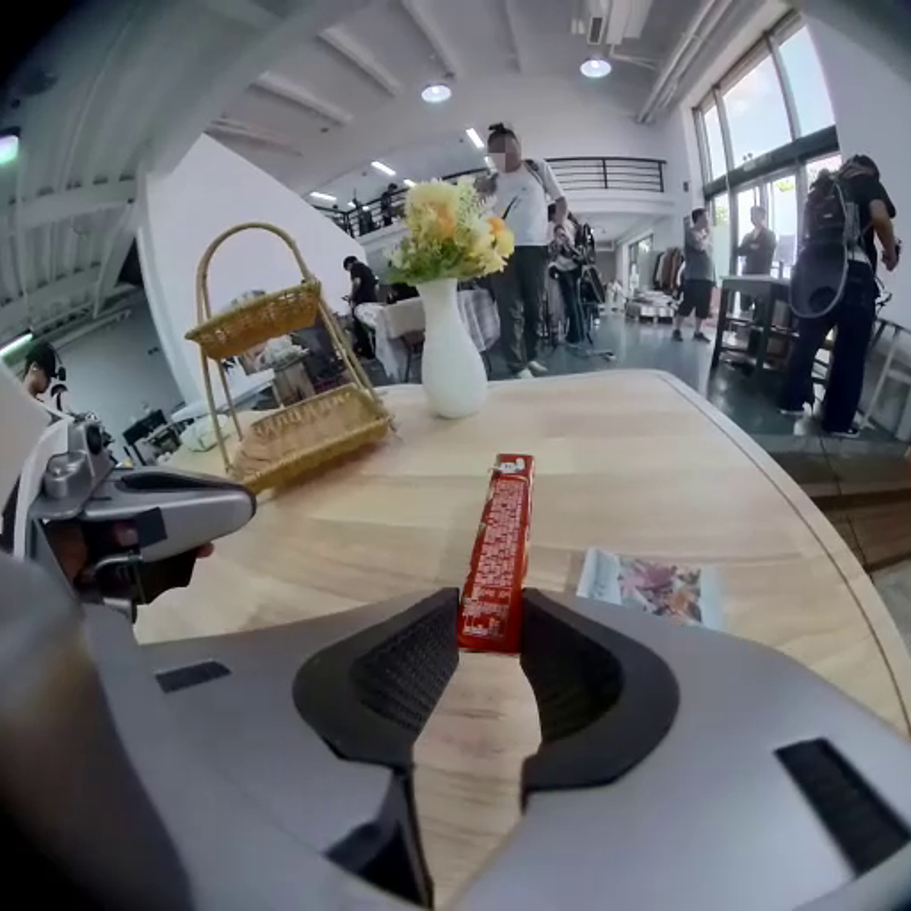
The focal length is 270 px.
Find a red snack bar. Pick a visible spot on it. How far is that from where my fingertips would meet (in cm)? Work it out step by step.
Where the fingertips would meet: at (478, 584), depth ≈ 10.7 cm
Red snack bar: at (497, 532), depth ≈ 12.7 cm
Forward = object depth - fingertip depth = 12.7 - 10.7 = 2.0 cm
Right of the fingertips ≈ 0.8 cm
Down from the fingertips ≈ -1.7 cm
Distance = sqrt(forward^2 + right^2 + down^2) = sqrt(2.0^2 + 0.8^2 + (-1.7)^2) = 2.7 cm
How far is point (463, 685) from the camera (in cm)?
12.1
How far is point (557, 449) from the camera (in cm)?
30.8
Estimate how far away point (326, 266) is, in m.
2.95
